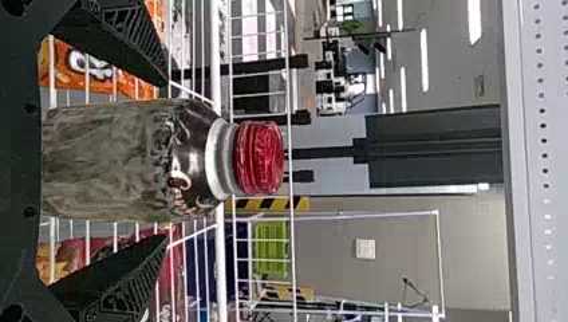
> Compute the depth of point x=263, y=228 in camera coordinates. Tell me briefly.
Close to 5.7 ft.
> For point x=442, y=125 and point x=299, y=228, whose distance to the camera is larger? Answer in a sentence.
Point x=299, y=228 is further.
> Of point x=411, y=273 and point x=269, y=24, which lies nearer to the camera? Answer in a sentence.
It's point x=411, y=273.
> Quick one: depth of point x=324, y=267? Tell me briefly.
Roughly 6.4 ft from the viewpoint.
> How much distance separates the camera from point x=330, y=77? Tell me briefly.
About 29.3 ft.
